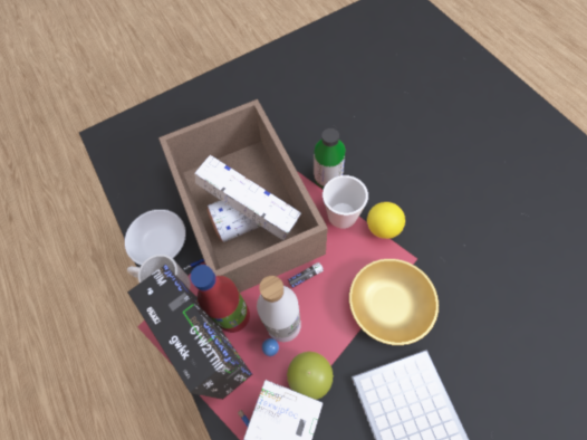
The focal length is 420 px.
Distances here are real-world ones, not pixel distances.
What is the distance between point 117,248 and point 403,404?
58.03 inches

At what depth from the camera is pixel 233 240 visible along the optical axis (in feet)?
2.63

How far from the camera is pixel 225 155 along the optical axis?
2.909 feet

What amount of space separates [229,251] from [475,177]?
50.7cm

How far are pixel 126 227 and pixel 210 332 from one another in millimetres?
397

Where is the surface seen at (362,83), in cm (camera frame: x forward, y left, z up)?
(95.9, -15.7, 31.3)

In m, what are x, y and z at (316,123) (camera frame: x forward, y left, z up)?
(0.917, -0.050, 0.212)

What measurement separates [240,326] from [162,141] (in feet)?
1.20

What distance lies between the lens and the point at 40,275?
69.05 inches

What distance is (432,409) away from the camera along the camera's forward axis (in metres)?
0.66

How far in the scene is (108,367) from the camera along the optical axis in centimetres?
158.2

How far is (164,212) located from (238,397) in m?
0.36

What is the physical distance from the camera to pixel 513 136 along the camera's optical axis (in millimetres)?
878

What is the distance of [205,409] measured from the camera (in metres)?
0.68

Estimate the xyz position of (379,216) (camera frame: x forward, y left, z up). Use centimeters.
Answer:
(74.5, -15.2, 0.7)

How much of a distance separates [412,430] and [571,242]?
0.45 m

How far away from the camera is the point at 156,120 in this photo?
0.94 metres

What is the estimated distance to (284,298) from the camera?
552mm
